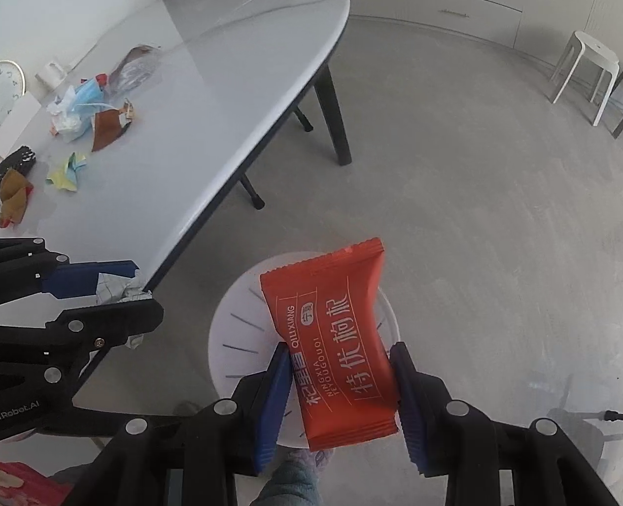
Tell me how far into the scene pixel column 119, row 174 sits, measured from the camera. 23.0 centimeters
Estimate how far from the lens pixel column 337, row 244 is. 95.9 centimeters
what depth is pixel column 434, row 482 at 61.7 centimeters
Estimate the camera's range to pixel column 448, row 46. 135.0 centimeters
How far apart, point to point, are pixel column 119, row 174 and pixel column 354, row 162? 94.8 centimeters
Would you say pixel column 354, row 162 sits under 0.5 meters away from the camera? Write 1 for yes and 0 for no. 0
